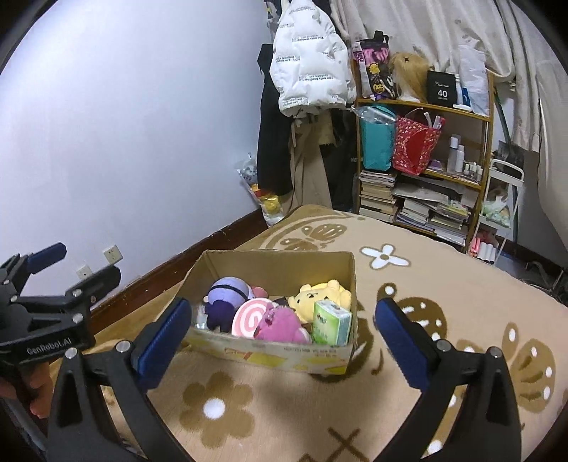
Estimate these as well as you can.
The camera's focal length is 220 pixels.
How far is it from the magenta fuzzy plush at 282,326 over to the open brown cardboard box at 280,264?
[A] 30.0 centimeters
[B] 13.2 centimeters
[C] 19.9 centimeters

[B]

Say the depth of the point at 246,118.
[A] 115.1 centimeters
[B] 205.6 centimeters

[A]

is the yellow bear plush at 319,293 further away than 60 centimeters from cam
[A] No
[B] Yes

[A]

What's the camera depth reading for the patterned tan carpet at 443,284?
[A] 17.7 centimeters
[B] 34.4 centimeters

[B]

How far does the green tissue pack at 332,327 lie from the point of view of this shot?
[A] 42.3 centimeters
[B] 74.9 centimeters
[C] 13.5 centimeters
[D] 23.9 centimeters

[D]

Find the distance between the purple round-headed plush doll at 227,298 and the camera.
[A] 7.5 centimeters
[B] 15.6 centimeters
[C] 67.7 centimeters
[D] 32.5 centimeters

[D]

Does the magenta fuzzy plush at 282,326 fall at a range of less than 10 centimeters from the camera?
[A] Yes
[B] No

[B]

